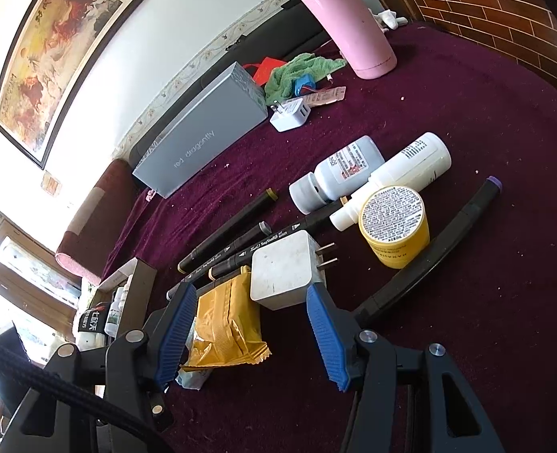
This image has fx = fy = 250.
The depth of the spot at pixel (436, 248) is 116 millimeters.
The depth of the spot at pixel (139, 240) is 463 millimeters.
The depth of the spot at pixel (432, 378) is 54 millimeters.
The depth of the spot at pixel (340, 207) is 177 millimeters.
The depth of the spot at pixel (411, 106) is 199 millimeters.
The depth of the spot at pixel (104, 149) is 1588 millimeters.
